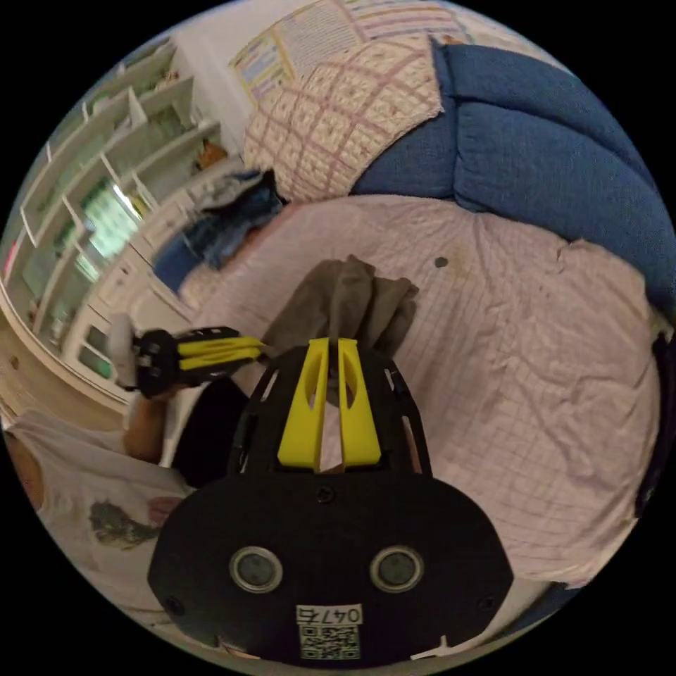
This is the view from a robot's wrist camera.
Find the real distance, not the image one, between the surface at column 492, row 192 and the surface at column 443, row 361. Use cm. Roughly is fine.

Around 42 cm, point to point.

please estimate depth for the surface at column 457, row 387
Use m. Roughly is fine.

The depth is 0.21 m.

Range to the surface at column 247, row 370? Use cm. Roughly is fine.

The surface at column 247, row 370 sits about 35 cm away.

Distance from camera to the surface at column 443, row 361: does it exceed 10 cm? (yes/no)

yes

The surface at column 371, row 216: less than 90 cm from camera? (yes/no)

yes

